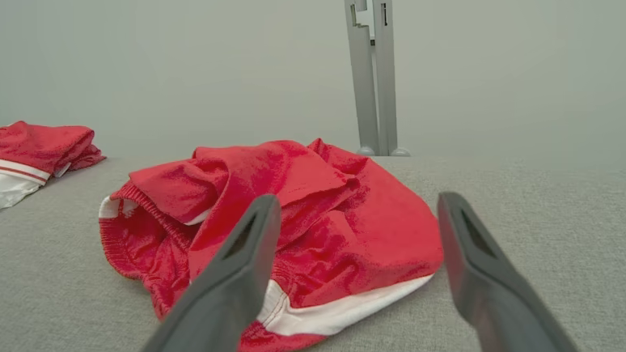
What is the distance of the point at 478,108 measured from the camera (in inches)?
26.65

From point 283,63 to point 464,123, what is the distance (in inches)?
13.88

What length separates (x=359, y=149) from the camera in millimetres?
793

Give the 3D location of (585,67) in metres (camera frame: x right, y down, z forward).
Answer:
(0.433, -0.172, 0.594)

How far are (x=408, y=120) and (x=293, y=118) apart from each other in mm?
231

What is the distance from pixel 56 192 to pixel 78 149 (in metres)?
0.08

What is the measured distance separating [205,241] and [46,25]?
850 mm

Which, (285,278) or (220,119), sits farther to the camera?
(220,119)

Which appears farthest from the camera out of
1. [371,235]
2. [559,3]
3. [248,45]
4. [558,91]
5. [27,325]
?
[248,45]

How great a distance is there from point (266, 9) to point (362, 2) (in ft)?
0.57

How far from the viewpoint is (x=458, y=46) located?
63.9 cm

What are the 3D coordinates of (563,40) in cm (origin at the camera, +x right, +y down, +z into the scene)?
(39.0, -21.2, 58.7)

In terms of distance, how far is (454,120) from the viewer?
70.0cm

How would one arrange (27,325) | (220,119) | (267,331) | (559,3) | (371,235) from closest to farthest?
(267,331)
(371,235)
(27,325)
(559,3)
(220,119)

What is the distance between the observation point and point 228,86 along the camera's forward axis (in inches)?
32.13

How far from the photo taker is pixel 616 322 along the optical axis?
0.21 metres

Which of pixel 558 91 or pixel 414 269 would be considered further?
pixel 558 91

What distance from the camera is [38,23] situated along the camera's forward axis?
0.88m

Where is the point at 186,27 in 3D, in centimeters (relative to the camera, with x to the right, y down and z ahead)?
(-24.0, -28.5, 78.1)

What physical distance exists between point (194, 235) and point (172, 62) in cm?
61.3

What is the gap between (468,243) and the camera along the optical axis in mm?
86

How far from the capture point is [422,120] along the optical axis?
720 mm

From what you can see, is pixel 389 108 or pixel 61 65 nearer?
pixel 389 108
